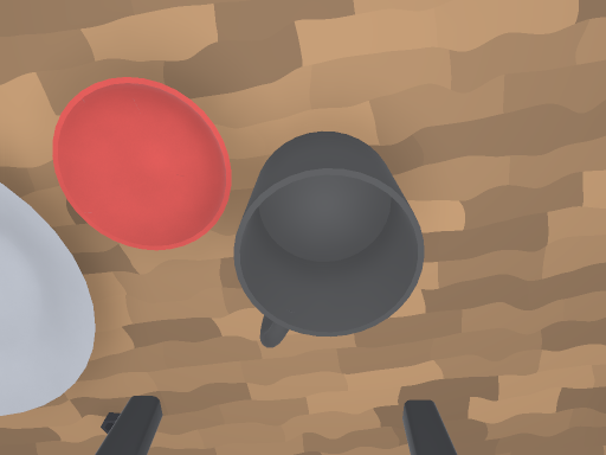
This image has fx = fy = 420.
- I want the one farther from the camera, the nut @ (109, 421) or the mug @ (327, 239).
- the nut
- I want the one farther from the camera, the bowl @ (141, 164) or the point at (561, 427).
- the point at (561, 427)
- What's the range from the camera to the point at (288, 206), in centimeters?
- approximately 27.3 centimeters
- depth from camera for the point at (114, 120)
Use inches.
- approximately 9.9 inches
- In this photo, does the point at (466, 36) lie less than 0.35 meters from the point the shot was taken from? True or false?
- true
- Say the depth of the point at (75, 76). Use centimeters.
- approximately 24.7 centimeters
